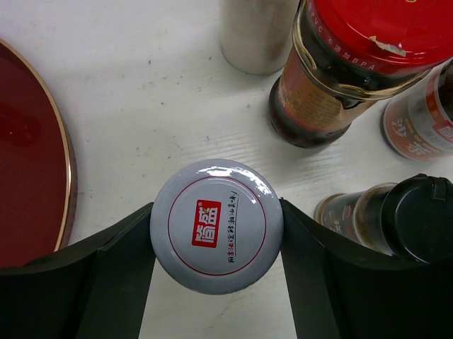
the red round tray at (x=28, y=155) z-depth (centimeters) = 22
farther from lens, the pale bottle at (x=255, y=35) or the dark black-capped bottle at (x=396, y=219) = pale bottle
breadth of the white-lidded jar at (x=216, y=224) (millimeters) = 58
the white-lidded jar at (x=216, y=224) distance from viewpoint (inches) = 5
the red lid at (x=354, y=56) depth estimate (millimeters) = 102
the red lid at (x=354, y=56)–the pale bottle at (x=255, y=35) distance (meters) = 0.10
